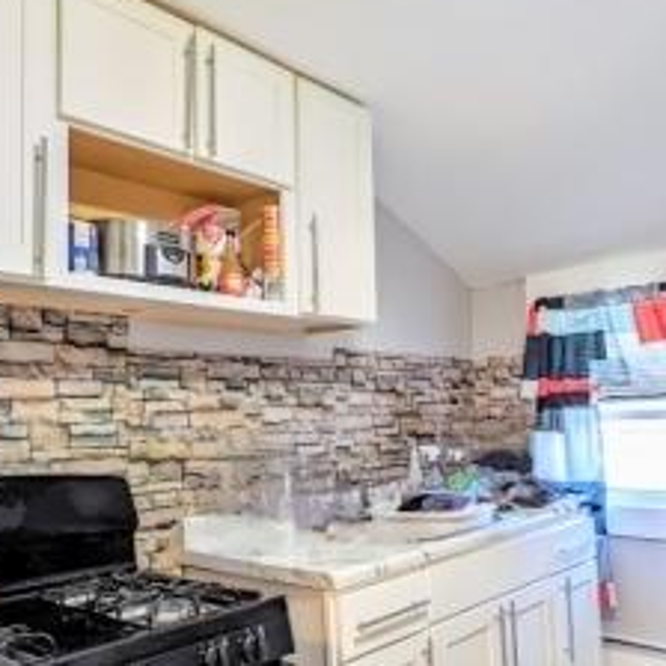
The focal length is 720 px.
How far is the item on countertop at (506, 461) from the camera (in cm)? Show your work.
Opposite edges: (475, 456), (531, 463)
Real size ≈ 26.3 cm
Size in the image = √((531 - 475)² + (463 - 456)²) = 56 px
Depth = focal length × real size / size in the image = 720 × 26.3 / 56 = 338.1 cm
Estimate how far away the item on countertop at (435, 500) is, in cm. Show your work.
Opposite edges: (399, 503), (473, 503)
Real size ≈ 25.6 cm
Size in the image = 473 - 399 = 74 px
Depth = focal length × real size / size in the image = 720 × 25.6 / 74 = 249.1 cm
